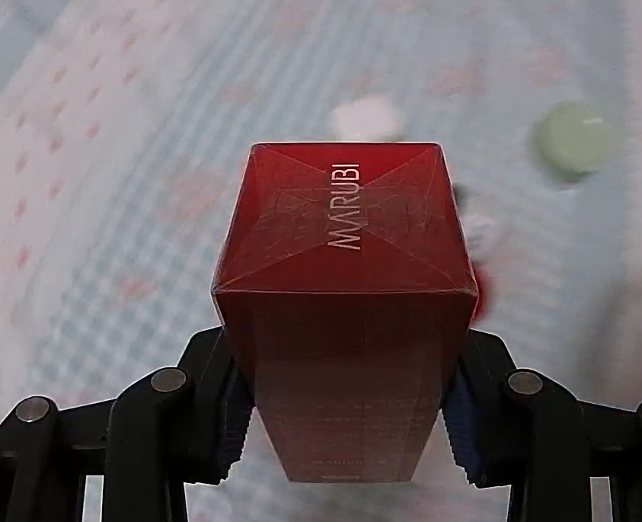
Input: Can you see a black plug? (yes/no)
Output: No
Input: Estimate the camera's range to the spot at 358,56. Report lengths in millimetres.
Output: 373 millimeters
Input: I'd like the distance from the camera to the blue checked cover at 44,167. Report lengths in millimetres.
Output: 321 millimeters
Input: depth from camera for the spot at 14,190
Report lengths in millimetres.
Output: 314 millimeters
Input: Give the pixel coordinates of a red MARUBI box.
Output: 349,289
